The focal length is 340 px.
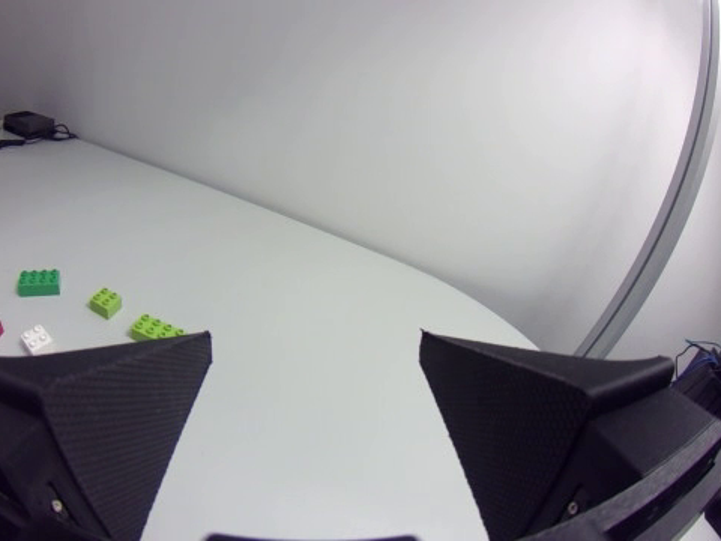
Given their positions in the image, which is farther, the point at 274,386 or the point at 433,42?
the point at 433,42

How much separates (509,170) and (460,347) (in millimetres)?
718

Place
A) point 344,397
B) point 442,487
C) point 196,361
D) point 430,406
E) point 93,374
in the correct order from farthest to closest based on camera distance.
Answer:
point 430,406, point 344,397, point 442,487, point 196,361, point 93,374

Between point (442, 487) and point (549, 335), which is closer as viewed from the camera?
point (442, 487)

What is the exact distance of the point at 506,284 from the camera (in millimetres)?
817

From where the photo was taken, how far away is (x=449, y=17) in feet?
1.829

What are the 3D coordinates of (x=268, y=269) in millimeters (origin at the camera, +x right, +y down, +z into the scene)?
(-157, -1, 571)

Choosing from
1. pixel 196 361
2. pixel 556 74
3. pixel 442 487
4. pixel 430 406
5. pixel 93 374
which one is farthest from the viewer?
pixel 556 74

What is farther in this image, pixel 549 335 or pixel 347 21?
pixel 549 335

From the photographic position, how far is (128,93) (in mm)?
693

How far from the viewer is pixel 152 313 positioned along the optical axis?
0.379m

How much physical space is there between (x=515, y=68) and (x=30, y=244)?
97.9cm

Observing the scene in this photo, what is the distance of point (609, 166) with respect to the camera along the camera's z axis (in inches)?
25.25

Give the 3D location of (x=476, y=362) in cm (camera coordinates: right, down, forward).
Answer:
(3.0, 2.4, 8.3)

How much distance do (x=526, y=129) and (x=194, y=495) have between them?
2.716 ft

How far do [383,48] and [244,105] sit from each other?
0.345 metres

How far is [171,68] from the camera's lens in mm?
657

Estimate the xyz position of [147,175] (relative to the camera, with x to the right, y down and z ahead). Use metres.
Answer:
(-0.528, -0.237, 0.713)

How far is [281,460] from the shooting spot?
293 mm

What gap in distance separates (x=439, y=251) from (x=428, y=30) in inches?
19.85

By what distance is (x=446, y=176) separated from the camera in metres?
0.720

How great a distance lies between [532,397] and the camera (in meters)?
0.062

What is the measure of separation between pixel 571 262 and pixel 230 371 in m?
0.814
